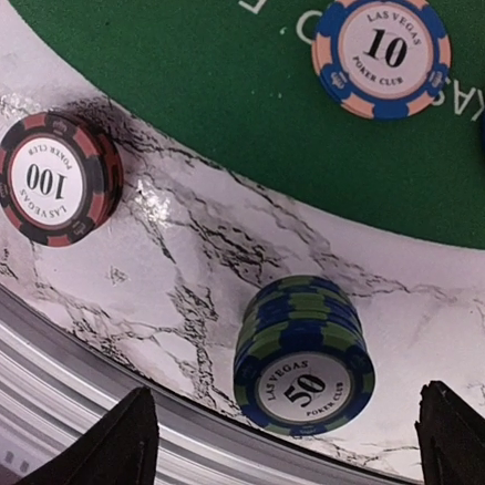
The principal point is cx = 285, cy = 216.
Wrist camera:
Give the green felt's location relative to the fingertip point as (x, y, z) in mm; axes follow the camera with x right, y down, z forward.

(-20, -92, 9)

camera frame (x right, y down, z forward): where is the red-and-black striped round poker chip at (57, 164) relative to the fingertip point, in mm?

(-65, -66, -1)

